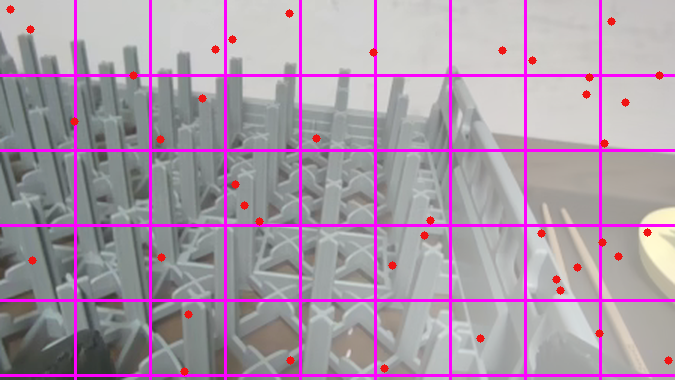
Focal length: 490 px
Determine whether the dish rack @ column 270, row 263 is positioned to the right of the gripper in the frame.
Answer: No.
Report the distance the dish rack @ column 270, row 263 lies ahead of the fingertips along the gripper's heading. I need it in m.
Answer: Approximately 0.217 m.
